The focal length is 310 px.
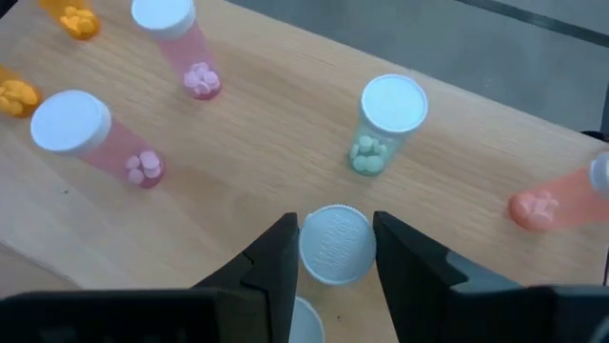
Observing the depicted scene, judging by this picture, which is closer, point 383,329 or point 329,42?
point 383,329

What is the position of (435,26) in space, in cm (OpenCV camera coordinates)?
(56.3, -66.1, 138.9)

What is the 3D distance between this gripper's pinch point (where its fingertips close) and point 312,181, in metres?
0.066

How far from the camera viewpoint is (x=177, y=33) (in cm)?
13.8

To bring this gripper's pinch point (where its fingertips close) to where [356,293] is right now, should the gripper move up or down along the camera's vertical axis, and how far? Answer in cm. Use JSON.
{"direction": "down", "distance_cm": 4.3}

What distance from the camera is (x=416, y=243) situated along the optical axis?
3.14 inches

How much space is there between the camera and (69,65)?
196mm

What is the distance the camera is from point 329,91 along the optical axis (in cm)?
19.0

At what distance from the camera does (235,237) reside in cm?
16.3

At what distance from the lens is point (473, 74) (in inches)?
51.69

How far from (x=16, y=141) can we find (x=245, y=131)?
135 mm

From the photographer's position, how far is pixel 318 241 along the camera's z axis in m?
0.102

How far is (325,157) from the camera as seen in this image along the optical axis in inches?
6.98

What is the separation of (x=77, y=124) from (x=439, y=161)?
0.174 metres

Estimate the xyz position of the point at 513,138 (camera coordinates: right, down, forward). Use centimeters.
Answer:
(11.9, -2.0, 18.1)

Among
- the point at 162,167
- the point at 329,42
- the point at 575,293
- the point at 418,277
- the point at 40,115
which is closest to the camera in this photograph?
the point at 575,293

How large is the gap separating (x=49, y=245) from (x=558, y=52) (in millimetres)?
1841

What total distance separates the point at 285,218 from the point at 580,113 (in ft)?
5.506

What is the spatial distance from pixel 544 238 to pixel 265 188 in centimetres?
15.3

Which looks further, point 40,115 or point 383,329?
point 383,329

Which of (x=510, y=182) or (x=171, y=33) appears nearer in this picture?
(x=171, y=33)

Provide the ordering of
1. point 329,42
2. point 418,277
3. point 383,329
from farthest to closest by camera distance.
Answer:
1. point 329,42
2. point 383,329
3. point 418,277

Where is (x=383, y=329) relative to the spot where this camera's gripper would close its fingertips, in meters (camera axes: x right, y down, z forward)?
(0.025, 0.058, 0.041)

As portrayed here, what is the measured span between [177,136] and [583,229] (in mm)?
233

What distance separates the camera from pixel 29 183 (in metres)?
0.172

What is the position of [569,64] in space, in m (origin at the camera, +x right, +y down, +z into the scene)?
(1.154, -0.481, 1.363)

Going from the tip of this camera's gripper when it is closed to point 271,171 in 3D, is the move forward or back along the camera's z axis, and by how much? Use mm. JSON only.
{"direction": "forward", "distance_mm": 66}
